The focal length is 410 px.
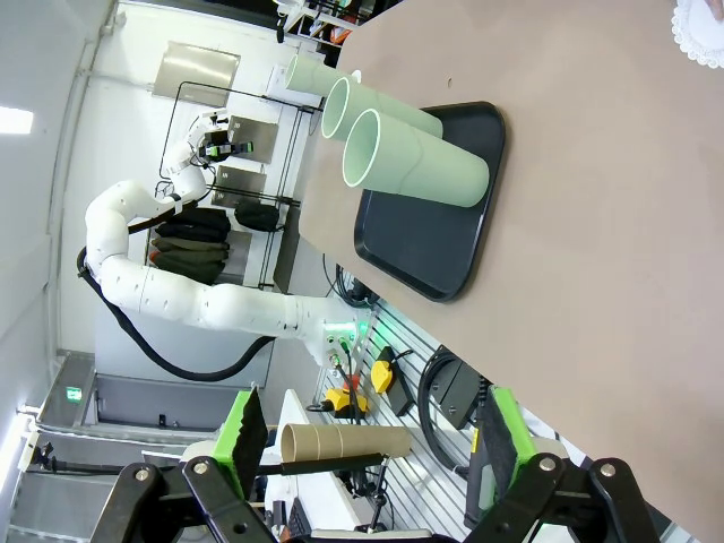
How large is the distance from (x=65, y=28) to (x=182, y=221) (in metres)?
2.276

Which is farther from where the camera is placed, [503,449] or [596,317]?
[596,317]

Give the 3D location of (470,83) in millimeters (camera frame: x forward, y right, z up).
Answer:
(515, 151, 281)

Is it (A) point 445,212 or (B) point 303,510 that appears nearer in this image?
(A) point 445,212

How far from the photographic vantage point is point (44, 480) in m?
2.319

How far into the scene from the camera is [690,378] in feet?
0.762

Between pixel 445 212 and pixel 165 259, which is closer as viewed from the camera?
pixel 445 212

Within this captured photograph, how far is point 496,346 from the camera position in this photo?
0.431m

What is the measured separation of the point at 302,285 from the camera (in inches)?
155.00

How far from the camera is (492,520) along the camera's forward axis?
0.075 metres

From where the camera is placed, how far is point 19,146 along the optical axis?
2320 mm

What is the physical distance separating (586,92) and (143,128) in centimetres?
436.5

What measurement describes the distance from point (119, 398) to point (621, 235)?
553.5 centimetres

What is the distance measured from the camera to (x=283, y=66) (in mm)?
3914

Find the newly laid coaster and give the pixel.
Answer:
(701, 27)

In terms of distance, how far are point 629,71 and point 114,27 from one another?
4.720 meters

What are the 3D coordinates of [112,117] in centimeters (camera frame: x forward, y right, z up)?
(346.1, -259.7, 173.2)

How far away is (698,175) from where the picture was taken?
23.7cm
